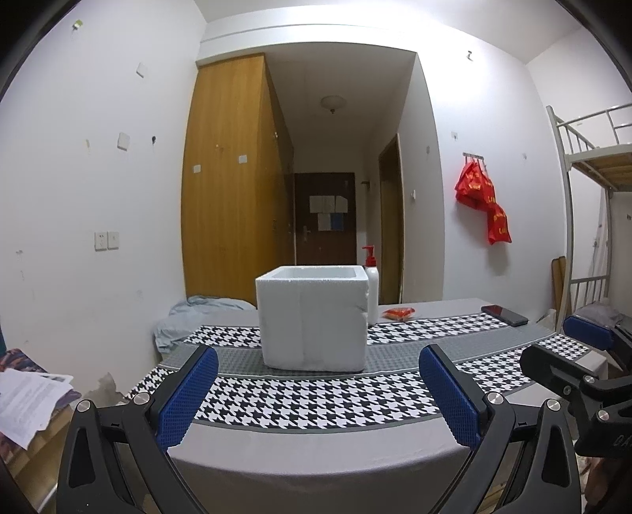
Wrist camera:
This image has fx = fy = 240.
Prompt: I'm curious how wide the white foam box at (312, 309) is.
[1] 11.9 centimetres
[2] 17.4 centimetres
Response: 2

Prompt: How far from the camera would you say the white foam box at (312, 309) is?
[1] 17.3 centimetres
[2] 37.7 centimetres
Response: 2

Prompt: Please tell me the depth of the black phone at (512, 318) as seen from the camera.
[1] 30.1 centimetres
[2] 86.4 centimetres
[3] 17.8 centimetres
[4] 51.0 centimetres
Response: 4

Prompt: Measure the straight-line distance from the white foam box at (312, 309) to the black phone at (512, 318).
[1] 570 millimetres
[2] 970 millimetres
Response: 1

